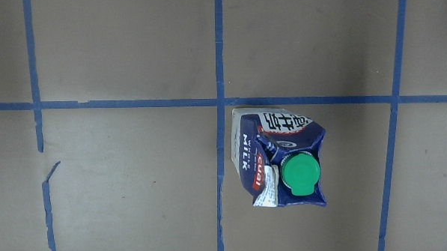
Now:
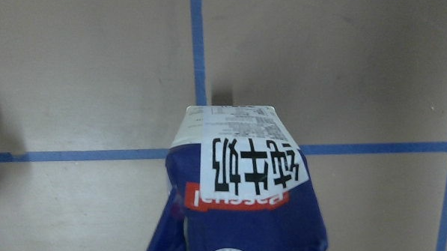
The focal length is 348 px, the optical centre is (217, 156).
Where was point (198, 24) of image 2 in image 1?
[219, 10]
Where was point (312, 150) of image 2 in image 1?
[296, 100]
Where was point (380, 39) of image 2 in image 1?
[340, 24]
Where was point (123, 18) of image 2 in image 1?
[167, 4]
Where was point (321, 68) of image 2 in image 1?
[302, 43]
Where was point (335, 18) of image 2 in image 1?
[310, 9]
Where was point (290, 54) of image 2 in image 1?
[280, 32]
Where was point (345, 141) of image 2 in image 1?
[319, 94]
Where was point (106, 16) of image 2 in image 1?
[156, 3]
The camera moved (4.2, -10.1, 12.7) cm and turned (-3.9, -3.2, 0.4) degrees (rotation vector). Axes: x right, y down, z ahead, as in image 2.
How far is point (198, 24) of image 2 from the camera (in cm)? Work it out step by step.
Match in image 1: (219, 10)
Lens distortion: small
With the camera's turn undone = (219, 10) rotated by (3.9, 3.2, -0.4) degrees = (238, -19)
Parallax in y = -19 - 24 = -43 px
Pixels from centre = -19 - 156 = -175 px
Depth = (focal length * move down - pixels from centre * move ahead) / parallax = (348 * (-10.1) - (-175) * 12.7) / (-43) = (-3514.8 - (-2222.5)) / (-43) = -1292.3 / (-43) = 30.1 cm
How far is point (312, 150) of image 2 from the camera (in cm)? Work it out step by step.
Match in image 1: (296, 100)
Lens distortion: small
With the camera's turn undone = (296, 100) rotated by (3.9, 3.2, -0.4) degrees = (317, 74)
Parallax in y = 74 - 150 = -76 px
Pixels from centre = 74 - 156 = -82 px
Depth = (focal length * move down - pixels from centre * move ahead) / parallax = (348 * (-10.1) - (-82) * 12.7) / (-76) = (-3514.8 - (-1041.4)) / (-76) = -2473.4 / (-76) = 32.5 cm
